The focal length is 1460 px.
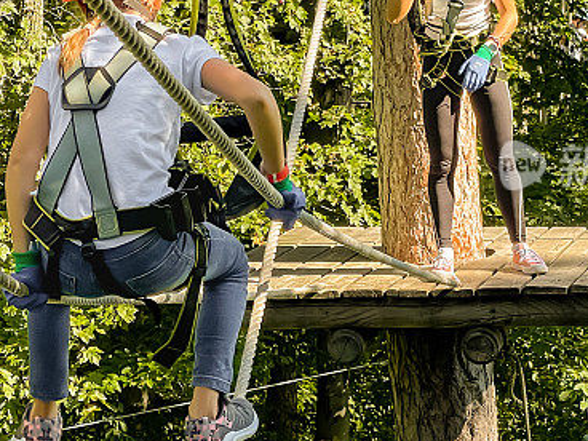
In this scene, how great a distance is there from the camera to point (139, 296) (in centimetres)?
330

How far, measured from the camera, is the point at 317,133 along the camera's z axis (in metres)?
12.6

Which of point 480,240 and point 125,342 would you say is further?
point 125,342

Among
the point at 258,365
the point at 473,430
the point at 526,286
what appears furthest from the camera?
the point at 258,365

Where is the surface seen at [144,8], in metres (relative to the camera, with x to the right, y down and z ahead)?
(-0.34, -0.48, 3.26)

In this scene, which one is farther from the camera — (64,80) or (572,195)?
(572,195)

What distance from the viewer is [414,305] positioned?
5.02 meters

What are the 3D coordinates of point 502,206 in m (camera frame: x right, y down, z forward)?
(0.74, -0.05, 5.23)

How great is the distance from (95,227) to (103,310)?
6.23 m

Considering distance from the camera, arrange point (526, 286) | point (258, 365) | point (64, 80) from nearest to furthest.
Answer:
point (64, 80) < point (526, 286) < point (258, 365)

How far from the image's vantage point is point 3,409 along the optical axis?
29.0 ft

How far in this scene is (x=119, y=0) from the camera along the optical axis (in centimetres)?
323

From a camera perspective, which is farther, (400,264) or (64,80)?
(400,264)

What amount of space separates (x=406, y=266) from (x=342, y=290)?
0.26m

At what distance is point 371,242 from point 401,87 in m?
0.79

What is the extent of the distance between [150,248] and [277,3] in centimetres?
787

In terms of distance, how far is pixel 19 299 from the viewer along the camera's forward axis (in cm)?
325

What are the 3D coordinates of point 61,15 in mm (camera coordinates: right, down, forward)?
(-1653, -1460, 10275)

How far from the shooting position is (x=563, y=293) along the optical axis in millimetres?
4750

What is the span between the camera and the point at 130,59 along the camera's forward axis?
3136 mm

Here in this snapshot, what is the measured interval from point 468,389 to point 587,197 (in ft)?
25.3

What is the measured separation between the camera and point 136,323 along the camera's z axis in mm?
12129

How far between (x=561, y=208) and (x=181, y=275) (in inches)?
390
